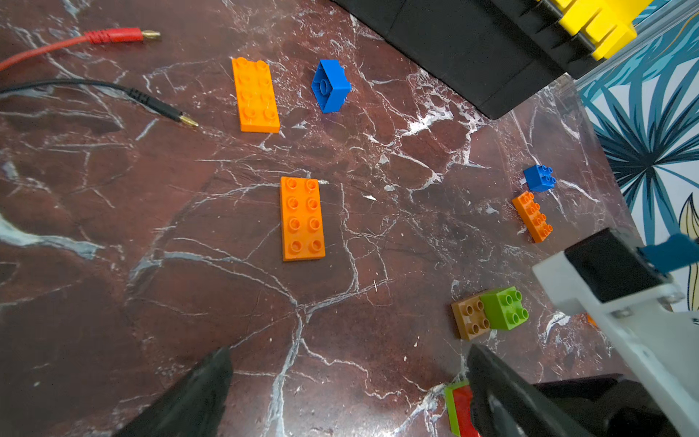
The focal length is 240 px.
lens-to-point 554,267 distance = 14.8 cm
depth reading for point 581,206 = 43.4 cm
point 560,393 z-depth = 16.6 cm
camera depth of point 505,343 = 25.9 cm
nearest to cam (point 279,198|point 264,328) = Point 264,328
